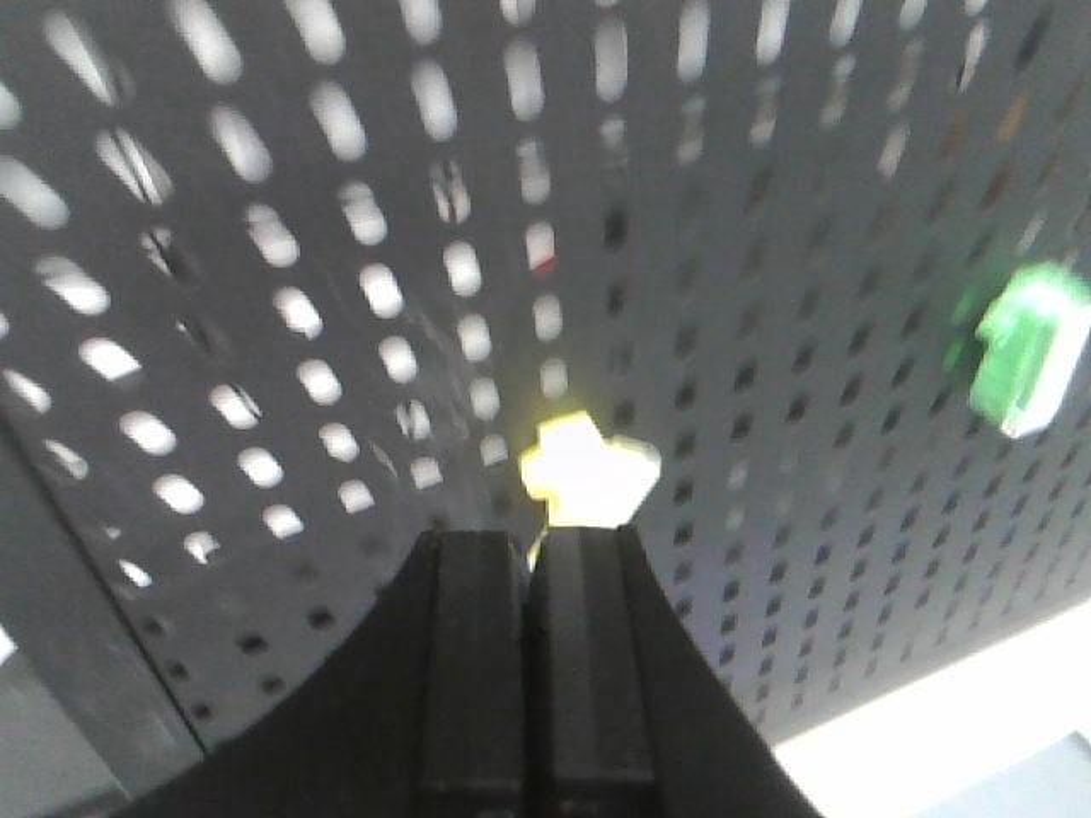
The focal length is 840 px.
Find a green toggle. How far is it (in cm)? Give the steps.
Position in the image: (1030, 351)
Endpoints: (991, 420), (1067, 269)
Span in the image = sqrt((1067 - 991)^2 + (420 - 269)^2) = 169 px
Physical span: about 4.6 cm
Depth = focal length * physical span / span in the image = 840 * 4.6 / 169 = 22.9 cm
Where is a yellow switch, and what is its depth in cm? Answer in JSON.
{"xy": [585, 469], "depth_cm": 19.1}
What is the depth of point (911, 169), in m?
0.189
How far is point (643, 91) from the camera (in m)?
0.157
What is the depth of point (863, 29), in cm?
16.4
